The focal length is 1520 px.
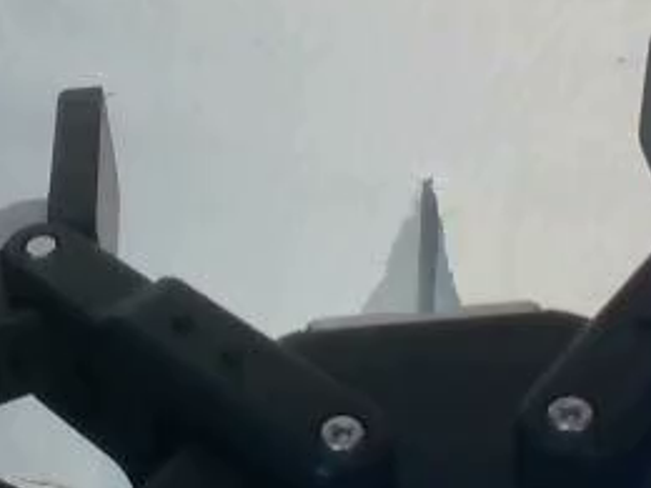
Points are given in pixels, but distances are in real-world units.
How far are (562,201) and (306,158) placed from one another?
0.122 metres

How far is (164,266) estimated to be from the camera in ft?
2.427

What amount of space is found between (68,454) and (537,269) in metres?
0.281

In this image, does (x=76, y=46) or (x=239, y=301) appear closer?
(x=76, y=46)

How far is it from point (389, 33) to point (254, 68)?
6.0cm

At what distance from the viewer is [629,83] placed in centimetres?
67.6

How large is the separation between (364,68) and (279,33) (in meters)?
0.041

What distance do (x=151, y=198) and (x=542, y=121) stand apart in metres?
0.181

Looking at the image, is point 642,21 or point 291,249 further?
point 291,249

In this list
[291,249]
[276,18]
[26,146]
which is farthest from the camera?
[291,249]

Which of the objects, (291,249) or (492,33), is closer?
(492,33)

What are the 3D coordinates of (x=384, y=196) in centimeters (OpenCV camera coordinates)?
(2.7, -2.2, 71.6)

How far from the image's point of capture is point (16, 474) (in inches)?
33.51

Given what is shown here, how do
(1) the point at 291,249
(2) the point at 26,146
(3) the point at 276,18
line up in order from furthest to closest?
(1) the point at 291,249 > (2) the point at 26,146 > (3) the point at 276,18

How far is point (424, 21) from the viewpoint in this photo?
647 millimetres

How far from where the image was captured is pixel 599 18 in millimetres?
652

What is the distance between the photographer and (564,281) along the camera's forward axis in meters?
0.761

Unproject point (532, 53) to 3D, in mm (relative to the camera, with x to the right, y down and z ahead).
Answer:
(87, -81, 663)

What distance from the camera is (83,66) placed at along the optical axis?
0.654 m

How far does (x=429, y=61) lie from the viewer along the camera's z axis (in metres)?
0.662

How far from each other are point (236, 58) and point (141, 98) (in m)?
0.047

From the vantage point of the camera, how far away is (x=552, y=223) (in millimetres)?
734

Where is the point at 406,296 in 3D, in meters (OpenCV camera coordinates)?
(0.040, 0.026, 0.761)
